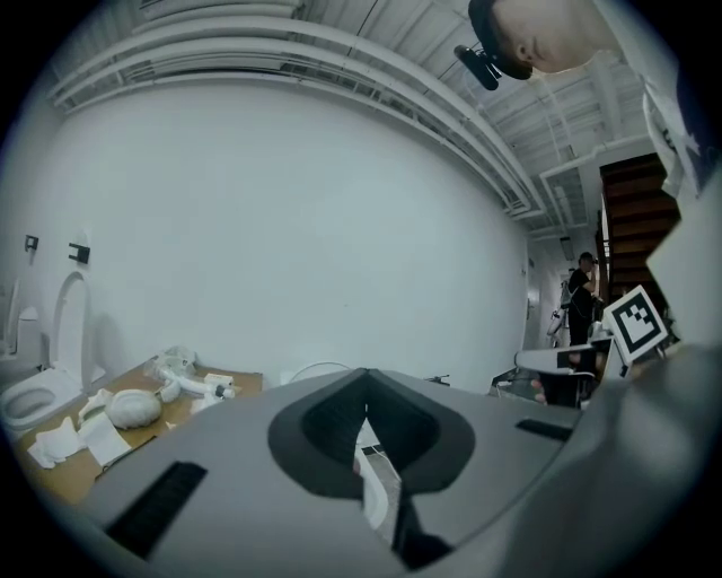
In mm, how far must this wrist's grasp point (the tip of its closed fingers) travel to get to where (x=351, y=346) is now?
832

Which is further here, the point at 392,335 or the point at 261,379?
the point at 392,335

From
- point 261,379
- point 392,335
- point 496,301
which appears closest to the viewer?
point 261,379

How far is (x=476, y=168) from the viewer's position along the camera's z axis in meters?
1.331

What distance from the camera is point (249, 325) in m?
0.700

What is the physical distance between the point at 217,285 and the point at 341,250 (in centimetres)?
63.8

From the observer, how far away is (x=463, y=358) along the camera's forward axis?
51.17 inches

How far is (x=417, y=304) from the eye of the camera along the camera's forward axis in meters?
1.092

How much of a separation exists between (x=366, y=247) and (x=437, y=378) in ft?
3.439

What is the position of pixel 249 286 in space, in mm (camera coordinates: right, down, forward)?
(-526, -15, 707)

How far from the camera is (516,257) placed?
74.41 inches

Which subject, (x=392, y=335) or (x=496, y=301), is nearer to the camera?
(x=392, y=335)

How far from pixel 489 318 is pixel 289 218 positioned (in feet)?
6.266

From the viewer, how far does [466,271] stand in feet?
4.360

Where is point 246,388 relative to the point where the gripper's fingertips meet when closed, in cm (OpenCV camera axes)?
(-48.3, 35.5, 44.7)

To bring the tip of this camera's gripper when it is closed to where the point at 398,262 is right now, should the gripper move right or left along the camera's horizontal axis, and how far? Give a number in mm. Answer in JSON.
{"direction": "right", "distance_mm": 216}

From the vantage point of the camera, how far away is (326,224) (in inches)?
34.00

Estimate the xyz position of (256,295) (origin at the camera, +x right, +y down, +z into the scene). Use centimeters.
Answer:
(-49.6, 2.8, 72.0)

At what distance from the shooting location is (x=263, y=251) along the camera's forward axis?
735 mm

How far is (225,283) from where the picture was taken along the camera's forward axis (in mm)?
659

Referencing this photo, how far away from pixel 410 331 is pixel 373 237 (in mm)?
631

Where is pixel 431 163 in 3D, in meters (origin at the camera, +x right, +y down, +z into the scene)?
(0.603, -1.111, 1.234)

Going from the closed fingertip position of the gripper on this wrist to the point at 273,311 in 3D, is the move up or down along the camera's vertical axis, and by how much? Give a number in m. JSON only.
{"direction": "down", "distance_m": 0.050}

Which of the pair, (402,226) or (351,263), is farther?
(402,226)

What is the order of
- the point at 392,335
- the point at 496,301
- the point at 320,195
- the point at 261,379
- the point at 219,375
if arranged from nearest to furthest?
the point at 219,375, the point at 261,379, the point at 320,195, the point at 392,335, the point at 496,301

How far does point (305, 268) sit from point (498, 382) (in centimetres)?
243.6

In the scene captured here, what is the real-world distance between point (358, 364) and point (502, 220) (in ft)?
7.935
